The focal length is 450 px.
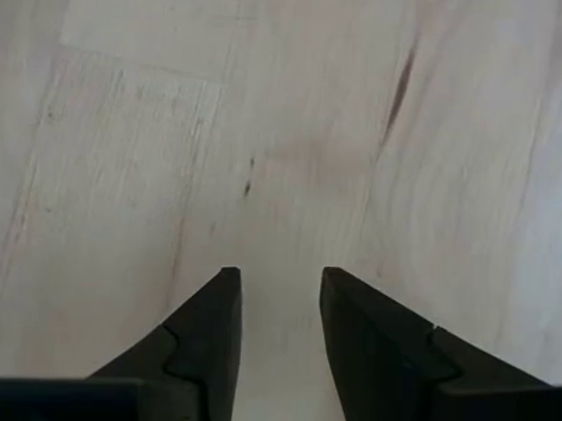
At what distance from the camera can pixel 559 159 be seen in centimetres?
14.4

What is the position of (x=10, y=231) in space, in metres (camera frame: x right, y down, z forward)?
(-0.072, 0.006, 0.112)

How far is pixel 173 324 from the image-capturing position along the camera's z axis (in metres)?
0.072

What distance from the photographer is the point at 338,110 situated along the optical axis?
0.431ft

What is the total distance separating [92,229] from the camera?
11.6 centimetres

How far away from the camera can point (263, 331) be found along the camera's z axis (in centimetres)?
12.4

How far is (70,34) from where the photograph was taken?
11.8 cm

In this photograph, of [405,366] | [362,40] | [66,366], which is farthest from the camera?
[362,40]

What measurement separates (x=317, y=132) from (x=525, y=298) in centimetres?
7.7

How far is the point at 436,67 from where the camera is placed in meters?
0.138

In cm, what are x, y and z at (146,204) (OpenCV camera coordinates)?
(-3.7, -0.2, 11.9)

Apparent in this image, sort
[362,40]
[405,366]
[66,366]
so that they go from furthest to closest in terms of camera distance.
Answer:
[362,40] > [66,366] > [405,366]

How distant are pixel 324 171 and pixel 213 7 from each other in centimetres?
5.6

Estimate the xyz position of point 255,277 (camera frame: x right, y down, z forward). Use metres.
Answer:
(-0.007, 0.018, 0.124)

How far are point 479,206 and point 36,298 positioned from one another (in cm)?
12.7

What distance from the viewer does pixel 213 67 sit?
0.410 feet

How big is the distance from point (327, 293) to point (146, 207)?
54 millimetres

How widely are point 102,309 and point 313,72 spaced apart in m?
0.088

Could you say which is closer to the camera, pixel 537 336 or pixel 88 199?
pixel 88 199

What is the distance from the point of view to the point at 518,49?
143 millimetres

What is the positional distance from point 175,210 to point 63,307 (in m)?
0.040

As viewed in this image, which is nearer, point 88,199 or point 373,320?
point 373,320

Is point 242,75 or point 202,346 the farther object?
point 242,75
